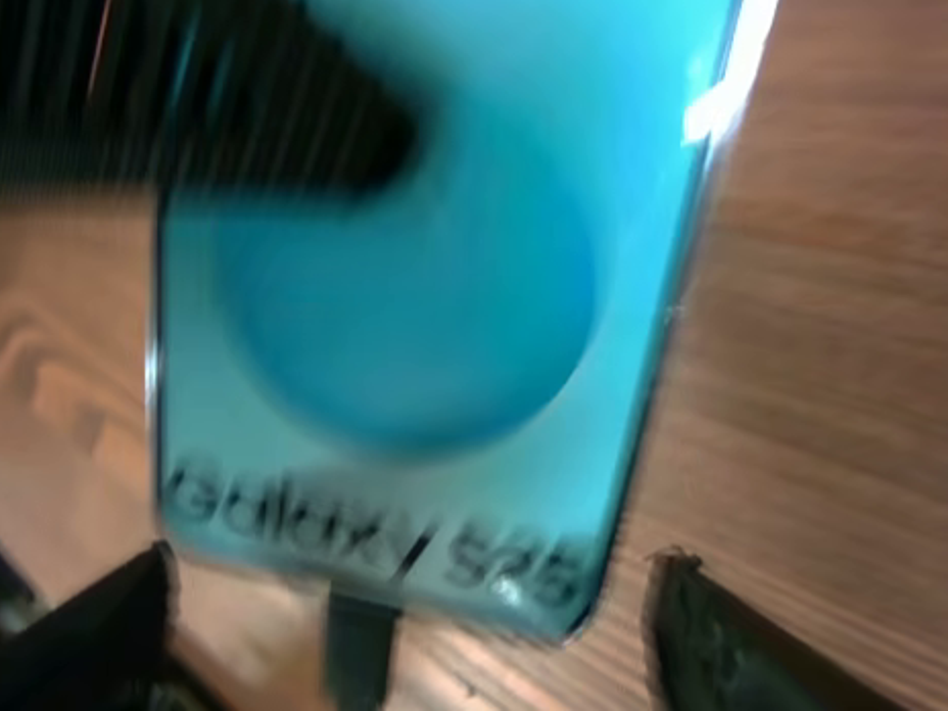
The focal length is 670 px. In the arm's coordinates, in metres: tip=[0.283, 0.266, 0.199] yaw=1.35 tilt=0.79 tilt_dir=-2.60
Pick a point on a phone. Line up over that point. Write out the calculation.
Phone: pixel (419, 282)
Where the gripper would land: (410, 584)
Error right in the picture: about 0.009 m
Error up in the picture: about 0.041 m
Picture right, in the arm's axes = (cos(yaw), sin(yaw)) = (cos(1.35), sin(1.35)) = (0.219, 0.976)
Picture up, in the arm's axes = (-sin(yaw), cos(yaw)) = (-0.976, 0.219)
Move = error right * picture right + error up * picture up = 0.009 * (0.219, 0.976) + 0.041 * (-0.976, 0.219) = (-0.038, 0.018) m
Target = tip + move = (0.283, 0.266) + (-0.038, 0.018) = (0.245, 0.284) m
Length of the move = sqrt((-0.038)^2 + 0.018^2) = 0.042 m
Lined up to begin with (within 0.02 m)? 0.042 >= 0.02, so no
